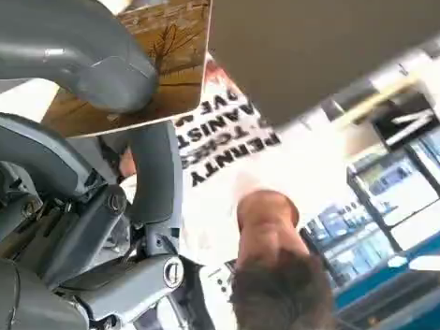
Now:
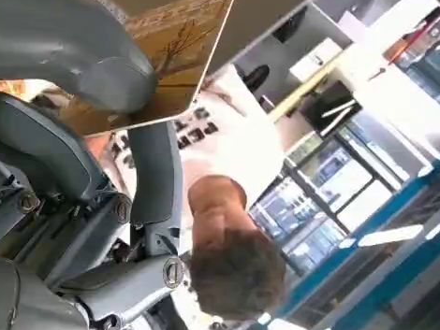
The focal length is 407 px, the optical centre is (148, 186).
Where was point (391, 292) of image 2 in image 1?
[438, 322]
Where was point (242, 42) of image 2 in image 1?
[324, 95]
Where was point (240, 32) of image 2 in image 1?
[323, 82]
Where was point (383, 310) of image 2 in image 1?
out of view
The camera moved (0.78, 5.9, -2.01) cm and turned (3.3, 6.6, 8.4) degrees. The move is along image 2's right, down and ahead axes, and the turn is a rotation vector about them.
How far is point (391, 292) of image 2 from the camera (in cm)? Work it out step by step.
Same point in image 1: (438, 322)
Lens distortion: too large to triangulate
Estimated depth: about 334.3 cm
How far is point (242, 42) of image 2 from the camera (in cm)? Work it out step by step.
Same point in image 1: (324, 95)
Lens distortion: small
Without the rotation = (324, 95) rotated by (-3.3, -6.6, -8.4) degrees = (257, 102)
Shift in y = 102 - 42 = 60 px
Pixels from centre = 102 - 186 = -84 px
Depth = (focal length * move down - pixels from centre * move ahead) / shift = (407 * 5.9 - (-84) * (-2.01)) / 60 = (2401.3 - 168.84) / 60 = 2232.46 / 60 = 37.2 cm
